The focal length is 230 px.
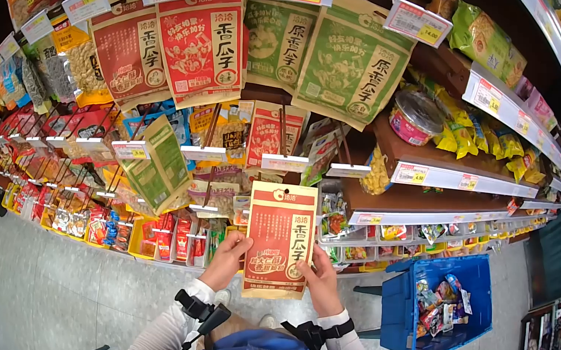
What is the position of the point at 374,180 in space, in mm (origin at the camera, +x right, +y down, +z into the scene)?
(227, 13, 514)

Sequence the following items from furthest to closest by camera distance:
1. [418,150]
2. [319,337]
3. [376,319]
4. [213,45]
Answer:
[376,319], [418,150], [319,337], [213,45]

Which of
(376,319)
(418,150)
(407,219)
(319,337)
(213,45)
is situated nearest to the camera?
(213,45)

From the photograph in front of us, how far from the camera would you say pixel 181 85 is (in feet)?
1.110

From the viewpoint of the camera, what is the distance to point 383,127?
0.405 m

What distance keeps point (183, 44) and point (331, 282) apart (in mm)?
476

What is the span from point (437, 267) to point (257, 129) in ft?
3.721

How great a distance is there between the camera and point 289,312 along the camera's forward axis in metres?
1.150

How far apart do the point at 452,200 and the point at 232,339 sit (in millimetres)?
769

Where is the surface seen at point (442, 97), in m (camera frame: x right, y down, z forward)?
(0.360, -0.174, 0.386)

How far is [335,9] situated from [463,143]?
382 mm

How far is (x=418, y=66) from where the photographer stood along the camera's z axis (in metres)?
0.427

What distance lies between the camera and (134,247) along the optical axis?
101.8cm

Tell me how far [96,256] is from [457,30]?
1.899 metres

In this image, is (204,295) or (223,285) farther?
(223,285)

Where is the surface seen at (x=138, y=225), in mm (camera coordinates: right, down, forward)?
(-805, 287, 1082)

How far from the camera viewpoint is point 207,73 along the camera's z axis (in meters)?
0.334

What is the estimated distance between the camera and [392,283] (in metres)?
0.805

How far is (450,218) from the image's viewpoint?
57.1cm

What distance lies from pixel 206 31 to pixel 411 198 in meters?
0.642

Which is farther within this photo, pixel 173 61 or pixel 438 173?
pixel 438 173

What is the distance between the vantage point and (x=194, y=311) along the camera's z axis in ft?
1.005

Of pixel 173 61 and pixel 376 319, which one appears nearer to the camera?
pixel 173 61
